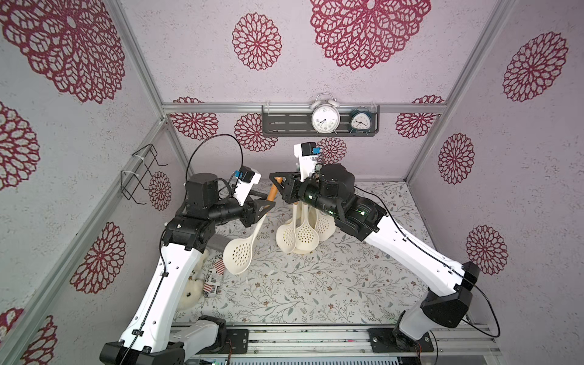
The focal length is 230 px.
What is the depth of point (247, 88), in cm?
90.3
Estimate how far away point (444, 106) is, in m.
0.942
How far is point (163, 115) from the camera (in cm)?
95.1
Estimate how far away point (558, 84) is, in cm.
57.7
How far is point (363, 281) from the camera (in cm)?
88.8
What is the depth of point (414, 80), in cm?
88.1
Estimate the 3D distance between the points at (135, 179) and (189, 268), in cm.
51.1
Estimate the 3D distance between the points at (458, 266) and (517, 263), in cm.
45.1
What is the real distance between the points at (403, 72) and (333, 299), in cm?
89.4
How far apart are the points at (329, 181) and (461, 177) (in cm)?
76.6
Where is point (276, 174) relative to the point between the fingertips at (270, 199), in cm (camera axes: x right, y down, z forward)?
1.9, -6.5, -7.0
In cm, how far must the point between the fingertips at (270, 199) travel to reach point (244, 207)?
10.6
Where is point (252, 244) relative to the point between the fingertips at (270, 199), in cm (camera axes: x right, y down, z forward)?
-6.2, 13.7, 4.6
